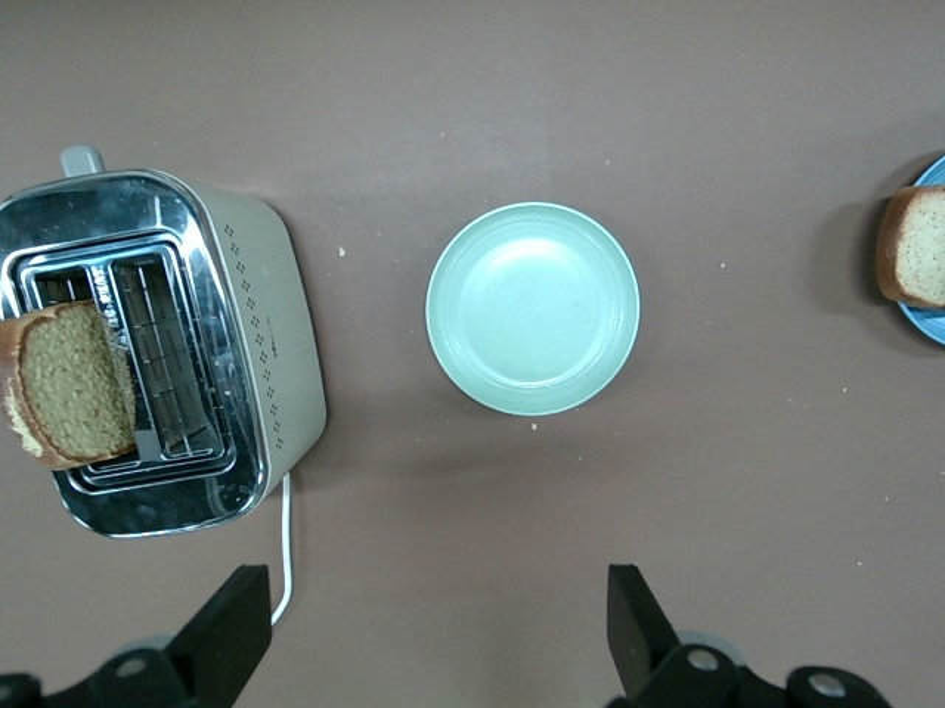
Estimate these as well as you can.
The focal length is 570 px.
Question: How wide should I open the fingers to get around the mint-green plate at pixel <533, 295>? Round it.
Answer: around 20 cm

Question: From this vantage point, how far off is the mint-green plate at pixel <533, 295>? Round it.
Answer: around 54 cm

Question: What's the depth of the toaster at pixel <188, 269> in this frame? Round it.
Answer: around 37 cm

